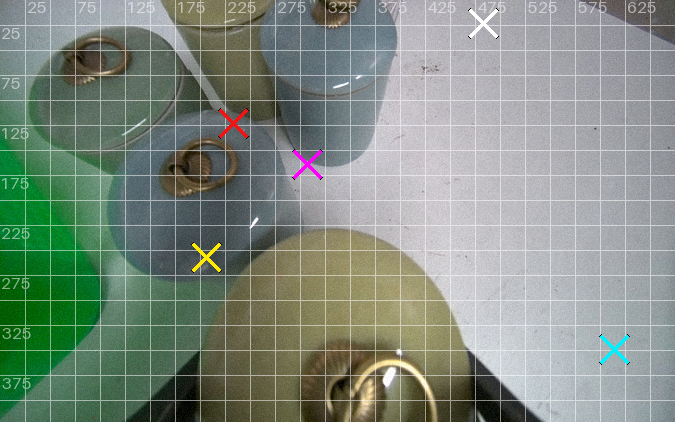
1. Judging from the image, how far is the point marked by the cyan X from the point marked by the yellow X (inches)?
10.2 inches
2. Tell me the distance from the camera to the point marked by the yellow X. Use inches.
3.8 inches
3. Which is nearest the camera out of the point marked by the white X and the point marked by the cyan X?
the point marked by the cyan X
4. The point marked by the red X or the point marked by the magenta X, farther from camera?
the point marked by the magenta X
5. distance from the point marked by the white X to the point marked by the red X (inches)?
11.6 inches
